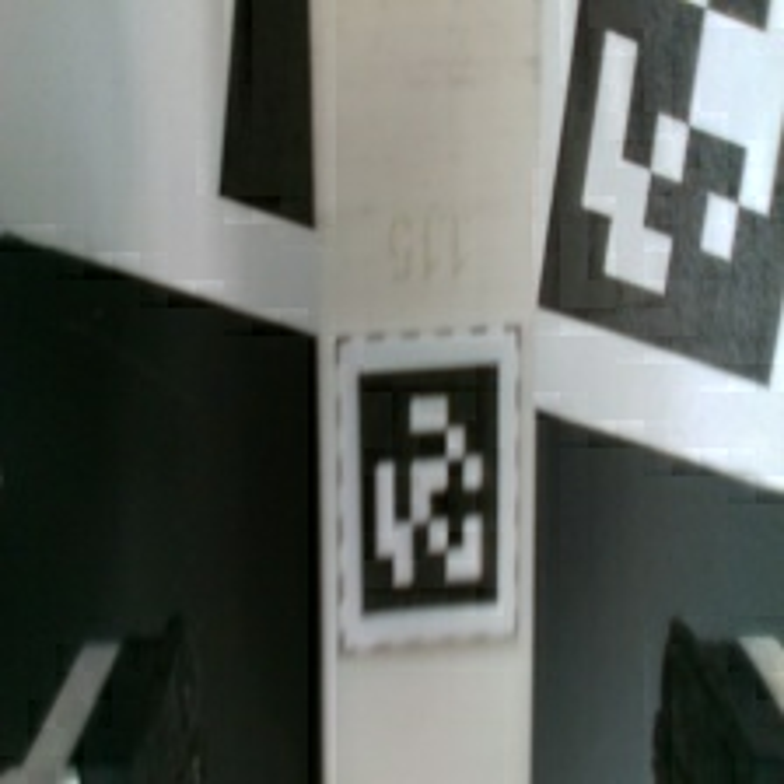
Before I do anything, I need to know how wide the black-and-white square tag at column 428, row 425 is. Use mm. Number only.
23
